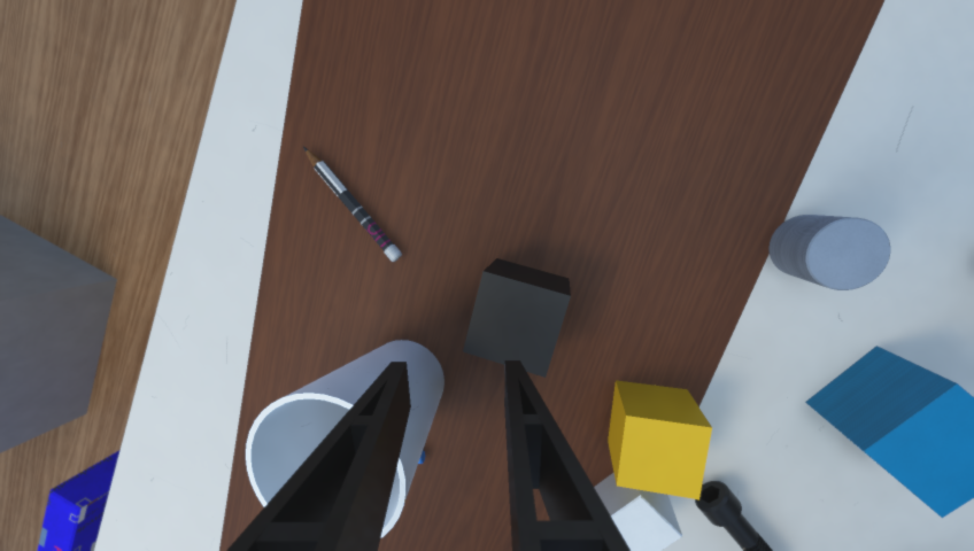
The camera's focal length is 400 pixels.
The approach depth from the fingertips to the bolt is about 0.084 metres.
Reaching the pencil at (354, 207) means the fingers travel 0.085 metres left, 0.015 metres up and 0.182 metres forward.
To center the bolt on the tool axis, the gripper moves 0.167 metres right and 0.168 metres down.
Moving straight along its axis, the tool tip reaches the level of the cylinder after 0.098 metres.
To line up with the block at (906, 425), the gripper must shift right.
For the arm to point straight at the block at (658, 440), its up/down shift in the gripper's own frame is 0.102 metres down.
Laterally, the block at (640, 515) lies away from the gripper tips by 0.108 metres right.
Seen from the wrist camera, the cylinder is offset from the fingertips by 0.188 metres right.
